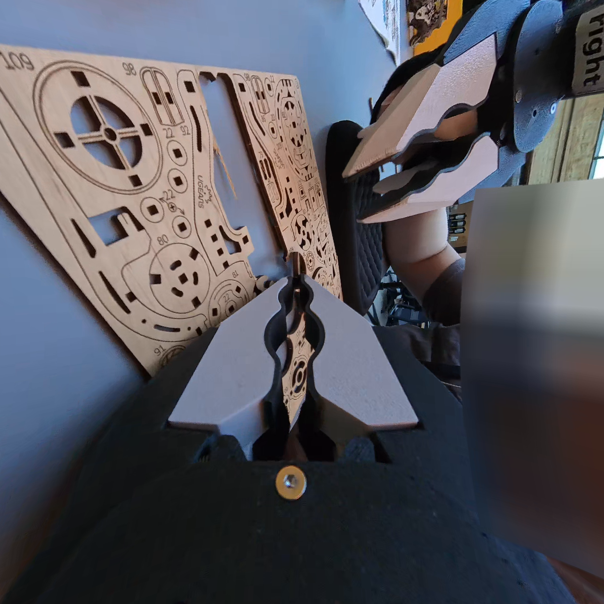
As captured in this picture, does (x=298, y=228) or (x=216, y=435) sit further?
(x=298, y=228)

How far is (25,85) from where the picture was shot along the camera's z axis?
55 millimetres

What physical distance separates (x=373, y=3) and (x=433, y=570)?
47.9 centimetres

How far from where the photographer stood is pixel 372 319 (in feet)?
10.28

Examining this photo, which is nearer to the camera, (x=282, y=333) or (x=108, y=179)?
(x=108, y=179)

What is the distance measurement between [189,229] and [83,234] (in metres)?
0.03

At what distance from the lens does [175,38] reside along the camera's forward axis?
0.09 m

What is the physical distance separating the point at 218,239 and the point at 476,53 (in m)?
0.15

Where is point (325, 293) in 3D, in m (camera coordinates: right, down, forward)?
(0.011, -0.004, 0.116)

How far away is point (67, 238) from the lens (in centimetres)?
6.3

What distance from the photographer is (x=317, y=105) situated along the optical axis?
0.622ft

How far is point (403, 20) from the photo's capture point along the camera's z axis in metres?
0.51

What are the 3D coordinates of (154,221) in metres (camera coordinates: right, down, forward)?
(-0.047, -0.026, 0.083)

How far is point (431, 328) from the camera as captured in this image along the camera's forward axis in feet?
1.36

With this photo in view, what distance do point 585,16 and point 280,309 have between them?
229 mm

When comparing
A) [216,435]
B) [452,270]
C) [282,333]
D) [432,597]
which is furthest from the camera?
[452,270]

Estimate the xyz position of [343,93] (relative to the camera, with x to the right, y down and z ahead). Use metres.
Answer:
(0.038, -0.191, 0.238)

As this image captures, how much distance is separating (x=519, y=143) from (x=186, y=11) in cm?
18.7

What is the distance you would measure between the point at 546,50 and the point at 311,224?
158mm

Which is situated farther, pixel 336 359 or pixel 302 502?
pixel 336 359

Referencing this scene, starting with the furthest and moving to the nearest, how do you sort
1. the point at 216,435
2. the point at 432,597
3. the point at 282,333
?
the point at 282,333, the point at 216,435, the point at 432,597

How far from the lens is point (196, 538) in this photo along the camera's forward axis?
43 mm

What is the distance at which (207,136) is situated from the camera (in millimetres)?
100
